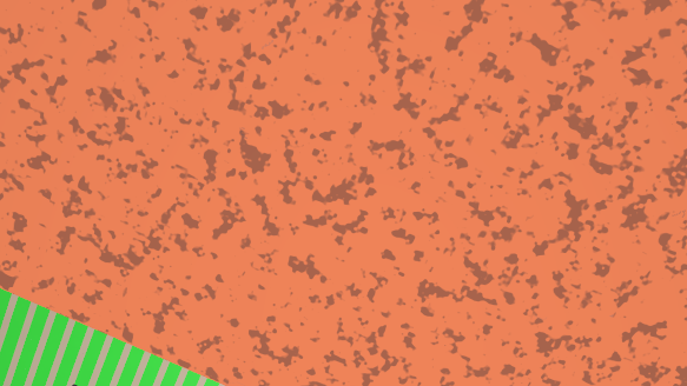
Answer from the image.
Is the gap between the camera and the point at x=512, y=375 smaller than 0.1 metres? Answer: No
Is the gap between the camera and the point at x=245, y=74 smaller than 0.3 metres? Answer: Yes
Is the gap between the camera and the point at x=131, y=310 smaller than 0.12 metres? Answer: No
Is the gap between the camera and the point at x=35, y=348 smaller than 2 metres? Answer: Yes
